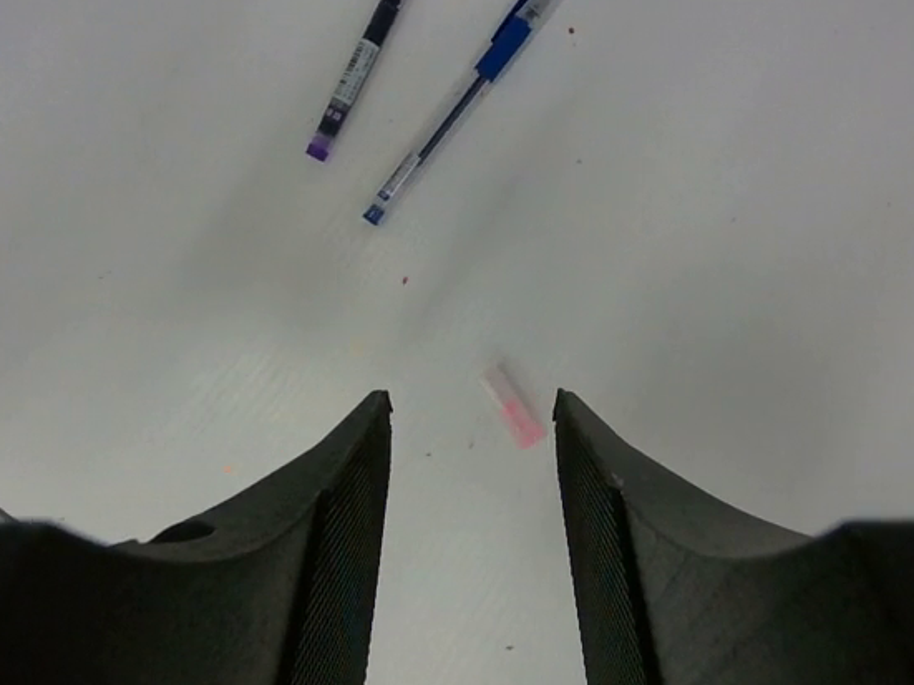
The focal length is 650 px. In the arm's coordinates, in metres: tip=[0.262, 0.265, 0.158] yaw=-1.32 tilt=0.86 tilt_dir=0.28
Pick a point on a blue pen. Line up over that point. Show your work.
Blue pen: at (536, 5)
Going straight down, the gripper lands at: (485, 362)
Gap right in the picture ≈ 0.024 m
Gap up in the picture ≈ 0.161 m
Picture right, in the arm's axes = (cos(yaw), sin(yaw)) = (cos(-1.32), sin(-1.32)) = (0.248, -0.969)
Picture up, in the arm's axes = (-sin(yaw), cos(yaw)) = (0.969, 0.248)
Move = gap right × picture right + gap up × picture up = 0.024 × (0.248, -0.969) + 0.161 × (0.969, 0.248) = (0.162, 0.017) m
Target = tip + move = (0.262, 0.265) + (0.162, 0.017) = (0.424, 0.282) m
Length of the move = √(0.162² + 0.017²) = 0.163 m
Lined up already (within 0.02 m)? 0.163 ≥ 0.02, so no
